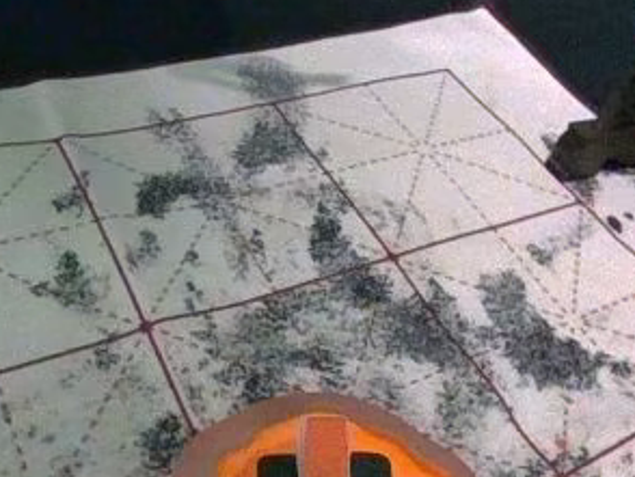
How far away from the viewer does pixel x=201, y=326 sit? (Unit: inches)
11.2 inches

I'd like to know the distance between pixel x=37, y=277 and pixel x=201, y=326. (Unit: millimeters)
59 millimeters

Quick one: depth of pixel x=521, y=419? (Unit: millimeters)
282 millimeters

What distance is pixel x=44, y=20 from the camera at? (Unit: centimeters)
38.8 centimeters

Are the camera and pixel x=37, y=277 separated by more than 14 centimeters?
Yes

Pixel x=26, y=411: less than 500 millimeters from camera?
Yes

